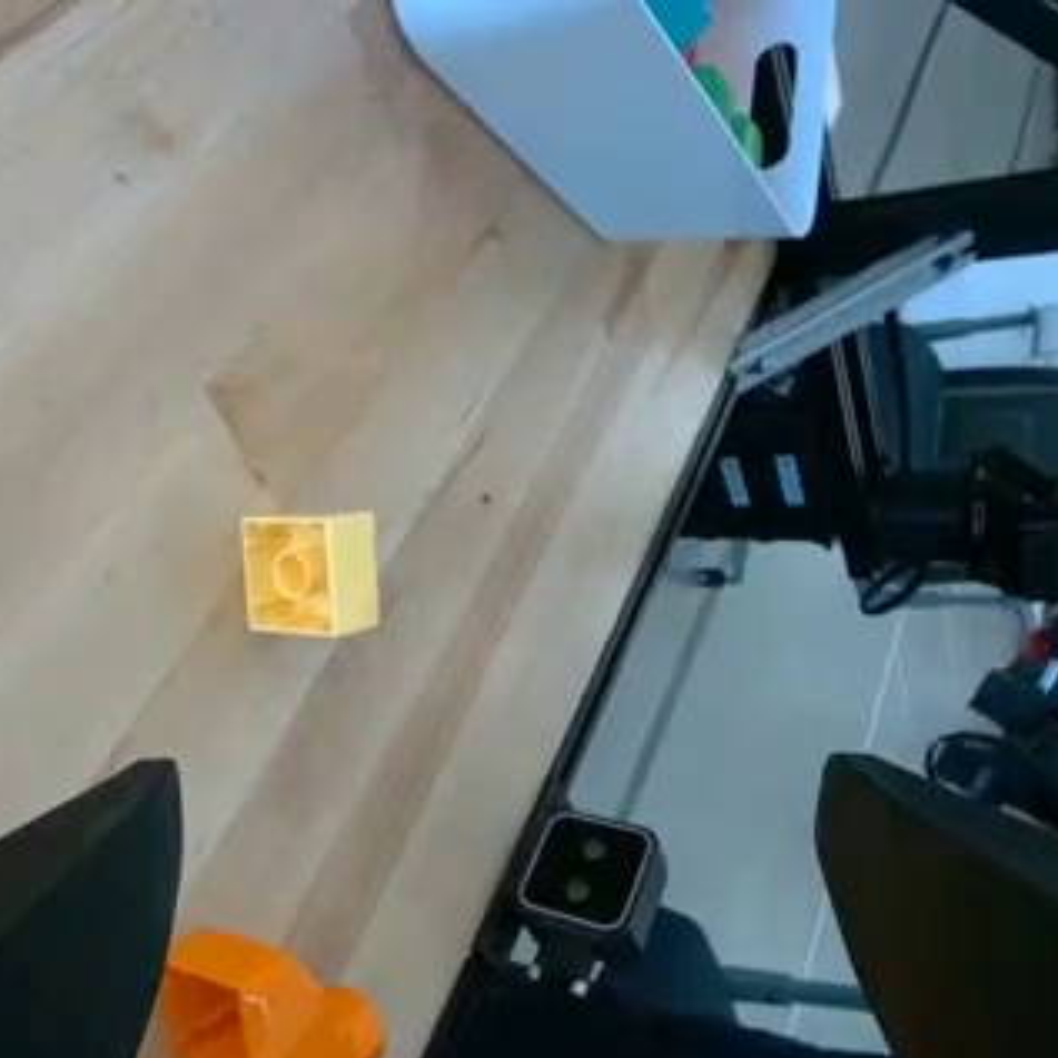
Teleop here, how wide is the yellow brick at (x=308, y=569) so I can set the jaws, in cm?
3.9 centimeters
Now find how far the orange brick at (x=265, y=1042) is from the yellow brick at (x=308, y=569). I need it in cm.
12.1 centimeters
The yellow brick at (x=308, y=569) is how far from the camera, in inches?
11.4 inches
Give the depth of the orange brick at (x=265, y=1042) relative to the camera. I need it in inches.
10.7 inches
